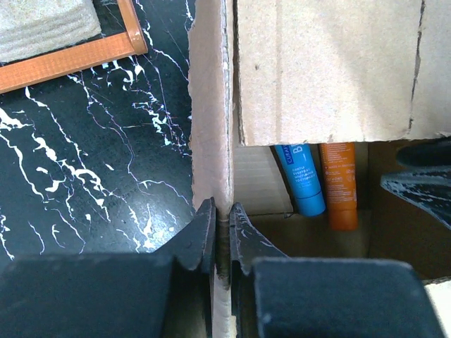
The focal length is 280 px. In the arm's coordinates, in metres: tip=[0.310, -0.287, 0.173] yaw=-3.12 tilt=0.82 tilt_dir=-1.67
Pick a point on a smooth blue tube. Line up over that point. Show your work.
Smooth blue tube: at (297, 160)
Where the gripper would land: (206, 180)
Gap right in the image ≈ 0.091 m
Gap up in the image ≈ 0.024 m
Image right, in the arm's axes = (cos(yaw), sin(yaw)) = (cos(-3.12), sin(-3.12)) = (-1.000, -0.022)
Image up, in the arm's axes = (-sin(yaw), cos(yaw)) = (0.022, -1.000)
Move = gap right × image right + gap up × image up = 0.091 × (-1.000, -0.022) + 0.024 × (0.022, -1.000) = (-0.090, -0.026) m
Target = tip + move = (0.310, -0.287) + (-0.090, -0.026) = (0.220, -0.313) m
Distance to move = √((-0.090)² + (-0.026)²) = 0.094 m
Lined up before moving (within 0.02 m)? 0.094 ≥ 0.02, so no
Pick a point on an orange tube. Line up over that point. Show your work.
Orange tube: at (337, 155)
Where the gripper would land: (206, 180)
Gap right in the image ≈ 0.133 m
Gap up in the image ≈ 0.030 m
Image right, in the arm's axes = (cos(yaw), sin(yaw)) = (cos(-3.12), sin(-3.12)) = (-1.000, -0.022)
Image up, in the arm's axes = (-sin(yaw), cos(yaw)) = (0.022, -1.000)
Move = gap right × image right + gap up × image up = 0.133 × (-1.000, -0.022) + 0.030 × (0.022, -1.000) = (-0.132, -0.033) m
Target = tip + move = (0.310, -0.287) + (-0.132, -0.033) = (0.178, -0.320) m
Distance to move = √((-0.132)² + (-0.033)²) = 0.136 m
Lined up before moving (within 0.02 m)? 0.136 ≥ 0.02, so no
